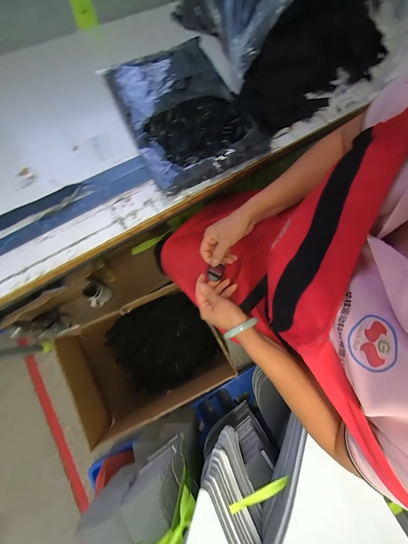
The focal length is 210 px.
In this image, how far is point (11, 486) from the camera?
98.5 centimetres

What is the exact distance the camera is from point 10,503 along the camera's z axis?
37.74 inches

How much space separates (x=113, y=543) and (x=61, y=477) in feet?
2.772

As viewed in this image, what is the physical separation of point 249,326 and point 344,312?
0.172 meters

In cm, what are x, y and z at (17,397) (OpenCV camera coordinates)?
(-99.2, 66.8, 111.3)

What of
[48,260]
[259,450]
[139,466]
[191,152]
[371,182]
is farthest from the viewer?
[139,466]

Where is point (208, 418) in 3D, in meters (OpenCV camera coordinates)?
(0.021, 0.687, 0.972)

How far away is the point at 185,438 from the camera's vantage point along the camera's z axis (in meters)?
0.728

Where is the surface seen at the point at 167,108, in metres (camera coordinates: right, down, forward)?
(-0.083, -0.375, 0.490)

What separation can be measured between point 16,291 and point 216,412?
0.953 m

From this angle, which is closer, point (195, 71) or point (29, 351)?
point (195, 71)

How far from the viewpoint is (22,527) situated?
0.936 metres

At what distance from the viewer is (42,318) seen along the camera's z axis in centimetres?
92.9

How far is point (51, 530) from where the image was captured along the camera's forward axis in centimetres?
94.8

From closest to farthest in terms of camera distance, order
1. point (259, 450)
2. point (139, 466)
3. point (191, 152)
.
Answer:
point (191, 152) < point (259, 450) < point (139, 466)

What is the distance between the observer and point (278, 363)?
0.346m

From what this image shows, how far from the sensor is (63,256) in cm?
45.8

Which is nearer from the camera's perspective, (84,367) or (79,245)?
(79,245)

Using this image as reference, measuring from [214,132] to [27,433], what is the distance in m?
1.622

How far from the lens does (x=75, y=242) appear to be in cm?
46.4

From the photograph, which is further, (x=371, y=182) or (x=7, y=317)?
(x=7, y=317)

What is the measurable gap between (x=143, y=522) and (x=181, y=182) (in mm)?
818

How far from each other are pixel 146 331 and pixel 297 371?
0.702 meters
